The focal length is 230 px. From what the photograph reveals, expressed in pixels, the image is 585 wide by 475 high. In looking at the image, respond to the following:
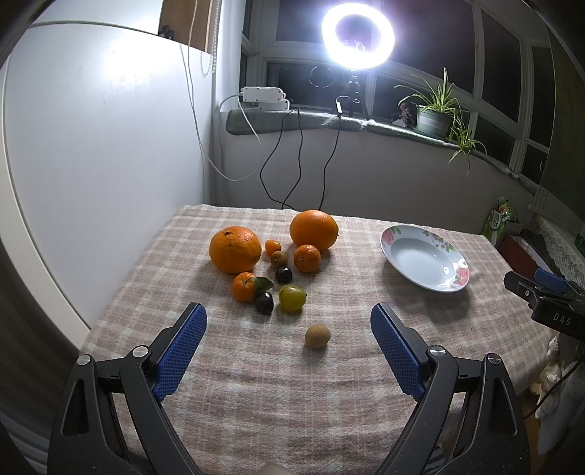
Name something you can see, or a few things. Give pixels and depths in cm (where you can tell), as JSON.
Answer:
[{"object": "green fruit", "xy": [291, 298], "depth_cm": 26.2}, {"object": "lone brown fruit", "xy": [317, 335], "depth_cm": 22.0}, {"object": "white panel", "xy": [91, 145]}, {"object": "checked tablecloth", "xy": [255, 383], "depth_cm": 18.9}, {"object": "ring light", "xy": [357, 35]}]

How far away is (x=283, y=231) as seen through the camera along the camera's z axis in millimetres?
417

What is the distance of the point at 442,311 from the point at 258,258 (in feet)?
0.94

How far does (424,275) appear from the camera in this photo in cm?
32.5

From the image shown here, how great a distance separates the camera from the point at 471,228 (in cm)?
78.3

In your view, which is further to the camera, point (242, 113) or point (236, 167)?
point (236, 167)

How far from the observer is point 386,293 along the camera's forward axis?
30.1cm

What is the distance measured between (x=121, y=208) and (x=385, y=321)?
0.38m

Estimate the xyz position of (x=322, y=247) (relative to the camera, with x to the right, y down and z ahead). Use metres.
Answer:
(0.054, 0.006, 0.354)

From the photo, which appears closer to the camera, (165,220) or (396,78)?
(165,220)

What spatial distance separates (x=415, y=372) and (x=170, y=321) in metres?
0.26

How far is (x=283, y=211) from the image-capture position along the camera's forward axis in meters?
0.47

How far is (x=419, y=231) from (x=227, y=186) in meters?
0.60

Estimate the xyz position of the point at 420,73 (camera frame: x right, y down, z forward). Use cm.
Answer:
(85.2, -109.0, 94.8)

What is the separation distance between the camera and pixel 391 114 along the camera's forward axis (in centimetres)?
115.5

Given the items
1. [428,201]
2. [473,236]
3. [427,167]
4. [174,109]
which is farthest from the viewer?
[428,201]

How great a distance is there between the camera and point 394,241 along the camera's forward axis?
1.230 feet

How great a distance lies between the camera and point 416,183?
0.69m
